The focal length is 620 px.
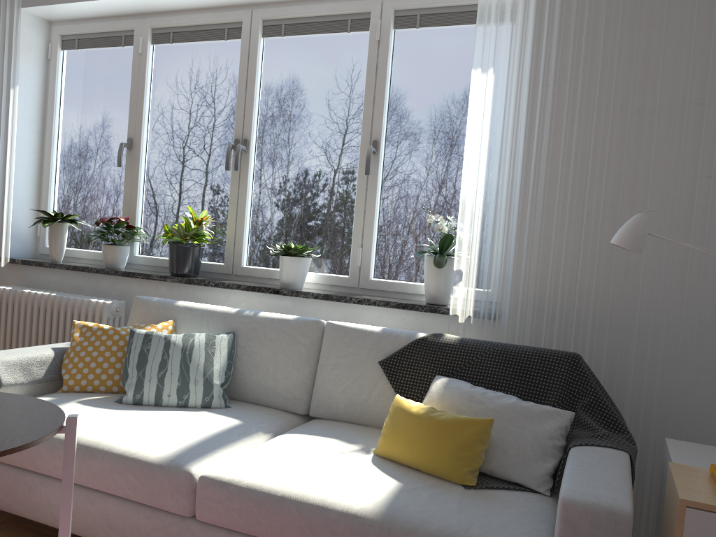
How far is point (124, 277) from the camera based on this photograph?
3.46 meters

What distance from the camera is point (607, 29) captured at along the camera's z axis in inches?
96.2

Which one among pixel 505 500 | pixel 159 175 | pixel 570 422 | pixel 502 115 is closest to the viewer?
pixel 505 500

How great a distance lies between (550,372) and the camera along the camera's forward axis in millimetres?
2251

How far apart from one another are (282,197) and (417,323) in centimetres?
108

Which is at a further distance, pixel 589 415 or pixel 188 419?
pixel 188 419

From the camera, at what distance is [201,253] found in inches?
133

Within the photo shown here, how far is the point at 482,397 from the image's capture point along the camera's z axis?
213 cm

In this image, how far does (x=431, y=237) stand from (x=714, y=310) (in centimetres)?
126

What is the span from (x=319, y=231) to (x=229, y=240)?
0.54 m

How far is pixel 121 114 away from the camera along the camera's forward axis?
3.78 meters

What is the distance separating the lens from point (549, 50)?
8.19 feet

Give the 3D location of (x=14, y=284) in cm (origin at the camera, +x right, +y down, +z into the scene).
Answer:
(-210, 3, 379)

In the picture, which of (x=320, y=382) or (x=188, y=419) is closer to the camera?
(x=188, y=419)

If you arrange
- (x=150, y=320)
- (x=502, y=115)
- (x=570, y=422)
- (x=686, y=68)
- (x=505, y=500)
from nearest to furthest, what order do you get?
(x=505, y=500) < (x=570, y=422) < (x=686, y=68) < (x=502, y=115) < (x=150, y=320)

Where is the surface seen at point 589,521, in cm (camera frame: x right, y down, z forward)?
(55, 57, 147)

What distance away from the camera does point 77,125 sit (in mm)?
3918

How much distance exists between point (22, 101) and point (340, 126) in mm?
2095

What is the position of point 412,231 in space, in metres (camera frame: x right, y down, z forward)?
(0.27, -0.24, 3.08)

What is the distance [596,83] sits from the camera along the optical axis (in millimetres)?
2443

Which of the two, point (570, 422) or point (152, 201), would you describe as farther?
point (152, 201)

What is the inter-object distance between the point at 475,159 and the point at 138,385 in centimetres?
166

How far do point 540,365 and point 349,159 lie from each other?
4.94ft
